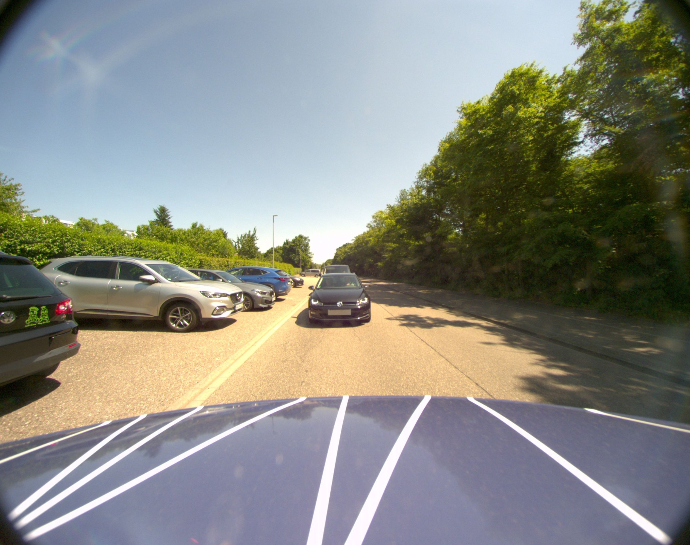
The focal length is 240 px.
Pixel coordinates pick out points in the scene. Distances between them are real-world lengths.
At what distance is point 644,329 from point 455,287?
12.5 meters

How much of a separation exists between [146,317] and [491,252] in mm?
15711

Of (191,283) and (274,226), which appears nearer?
(191,283)

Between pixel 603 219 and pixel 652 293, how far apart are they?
3230 mm

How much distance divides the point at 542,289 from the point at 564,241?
11.7 ft

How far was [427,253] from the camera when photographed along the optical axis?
2552 cm

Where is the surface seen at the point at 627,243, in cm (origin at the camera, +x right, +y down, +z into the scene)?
(933, -105, 805)

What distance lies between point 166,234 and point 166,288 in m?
15.0

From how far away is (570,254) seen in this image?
9.02m

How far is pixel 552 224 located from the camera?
32.1 ft

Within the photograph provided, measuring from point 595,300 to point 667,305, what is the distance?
8.76 feet

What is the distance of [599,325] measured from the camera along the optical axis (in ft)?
24.1

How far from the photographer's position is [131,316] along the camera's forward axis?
5.28 m

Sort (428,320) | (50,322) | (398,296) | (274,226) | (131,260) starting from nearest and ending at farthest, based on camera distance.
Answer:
(50,322) < (428,320) < (131,260) < (398,296) < (274,226)

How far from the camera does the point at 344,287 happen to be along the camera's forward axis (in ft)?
31.5

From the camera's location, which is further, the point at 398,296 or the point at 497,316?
the point at 398,296

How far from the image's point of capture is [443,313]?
9641 mm

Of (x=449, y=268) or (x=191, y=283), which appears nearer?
(x=191, y=283)

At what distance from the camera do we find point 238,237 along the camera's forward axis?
103 ft

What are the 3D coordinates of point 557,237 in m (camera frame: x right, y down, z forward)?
(7.86, -1.40, 9.02)

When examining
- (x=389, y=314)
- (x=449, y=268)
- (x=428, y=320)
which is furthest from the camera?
(x=449, y=268)

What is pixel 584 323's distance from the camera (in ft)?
24.7

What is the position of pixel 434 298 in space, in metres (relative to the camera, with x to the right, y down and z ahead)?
(5.34, 1.40, 14.70)
